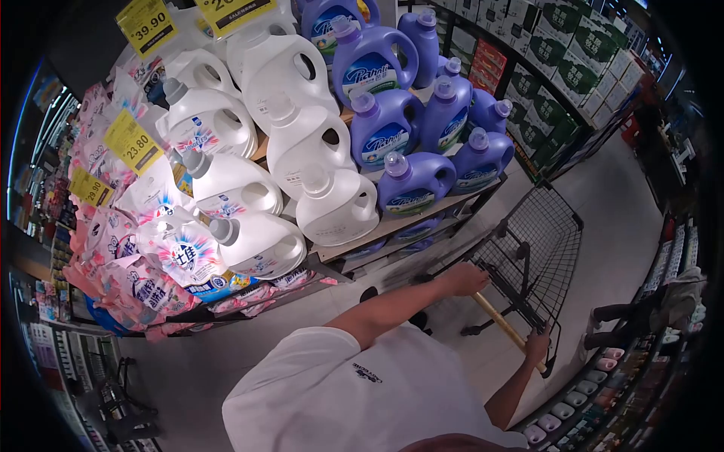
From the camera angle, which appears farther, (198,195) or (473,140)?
(473,140)

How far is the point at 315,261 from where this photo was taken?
0.748m

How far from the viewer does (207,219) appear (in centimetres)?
58.3

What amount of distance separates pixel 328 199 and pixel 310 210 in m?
0.059

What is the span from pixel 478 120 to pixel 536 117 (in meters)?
1.260

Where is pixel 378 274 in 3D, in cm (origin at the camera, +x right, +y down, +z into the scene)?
(10.2, 35.9, 156.0)

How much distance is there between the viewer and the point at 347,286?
152.7 cm

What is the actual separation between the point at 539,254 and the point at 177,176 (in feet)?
5.532

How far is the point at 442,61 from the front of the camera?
2.169 feet

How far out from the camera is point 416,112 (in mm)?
600

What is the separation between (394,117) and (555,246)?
122.4 centimetres

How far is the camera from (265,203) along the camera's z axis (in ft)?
2.034

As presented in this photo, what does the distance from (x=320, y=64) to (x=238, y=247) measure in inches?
18.89

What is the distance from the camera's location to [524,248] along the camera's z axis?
1.361m

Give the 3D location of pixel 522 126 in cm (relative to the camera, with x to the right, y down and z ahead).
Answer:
(137.7, -83.3, 153.7)

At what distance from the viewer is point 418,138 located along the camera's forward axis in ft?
2.207

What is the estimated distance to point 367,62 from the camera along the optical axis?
45.7 centimetres

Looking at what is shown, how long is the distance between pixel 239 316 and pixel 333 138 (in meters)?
1.433

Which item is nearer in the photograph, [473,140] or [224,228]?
[224,228]

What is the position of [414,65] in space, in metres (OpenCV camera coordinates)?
(0.142, -0.433, 0.526)
